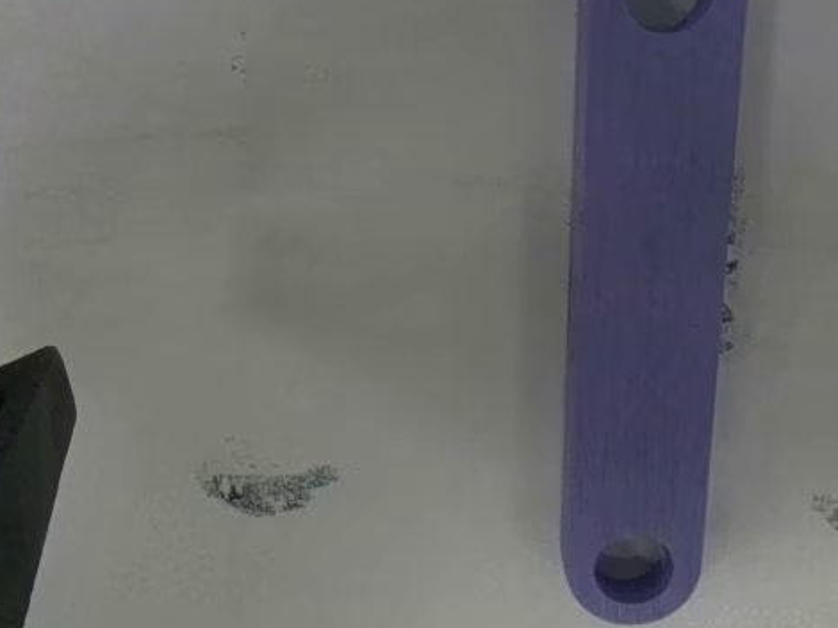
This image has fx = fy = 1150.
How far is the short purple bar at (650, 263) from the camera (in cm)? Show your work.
Real size ≈ 2.0 cm
Opposite edges: (569, 260), (733, 268)
Size in pixels = √((733 - 569)² + (268 - 260)²) = 164 px
Distance from the camera = focal length × real size / size in pixels = 1150 × 2.0 / 164 = 14.0 cm
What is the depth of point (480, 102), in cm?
14.1
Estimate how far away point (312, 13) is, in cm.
13.8
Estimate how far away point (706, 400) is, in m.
0.144
